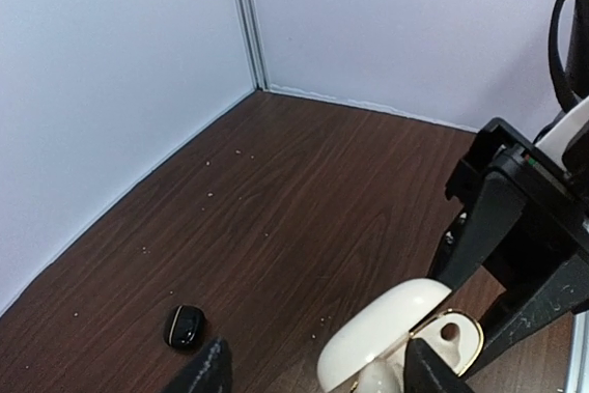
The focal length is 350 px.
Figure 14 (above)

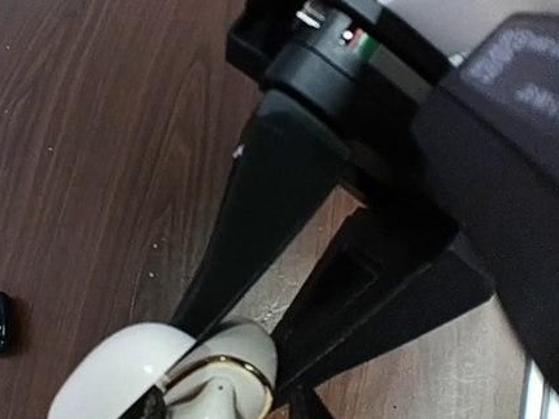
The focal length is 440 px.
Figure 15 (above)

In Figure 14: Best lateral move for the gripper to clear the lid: left.
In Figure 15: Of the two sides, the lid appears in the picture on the left.
